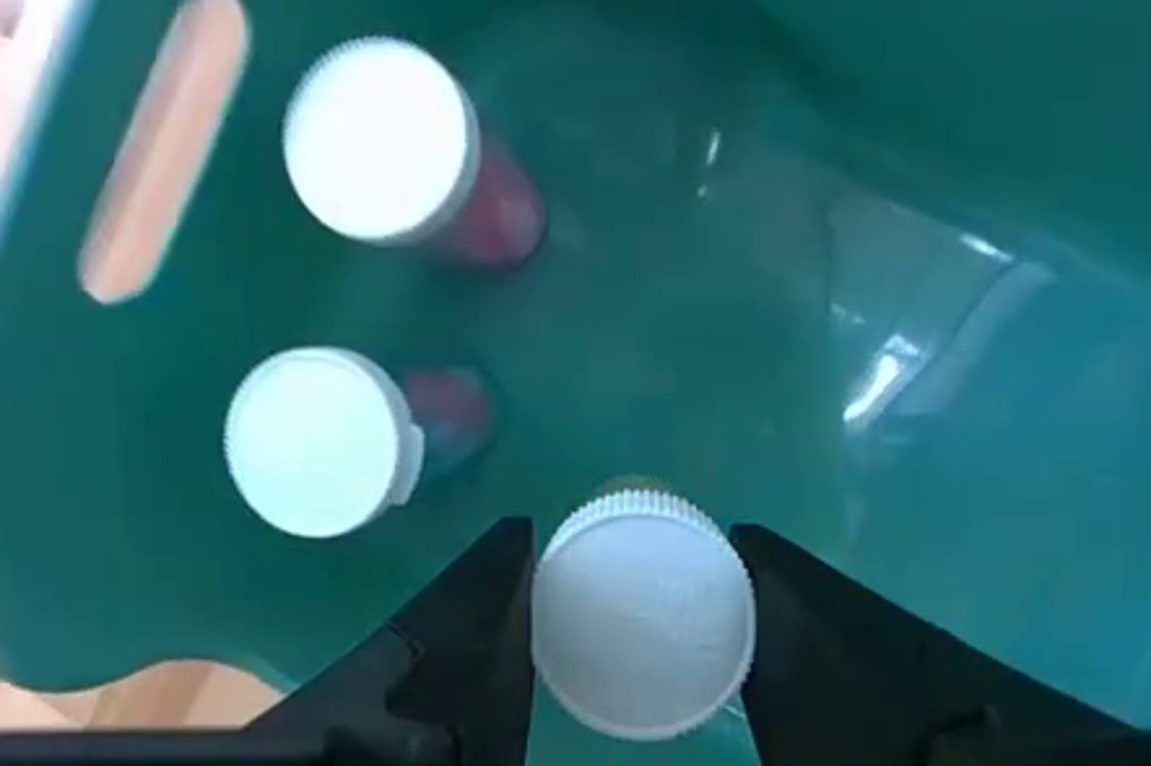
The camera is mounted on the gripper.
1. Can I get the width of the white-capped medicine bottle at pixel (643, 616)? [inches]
1.1
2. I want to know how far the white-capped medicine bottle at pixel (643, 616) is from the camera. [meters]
0.097
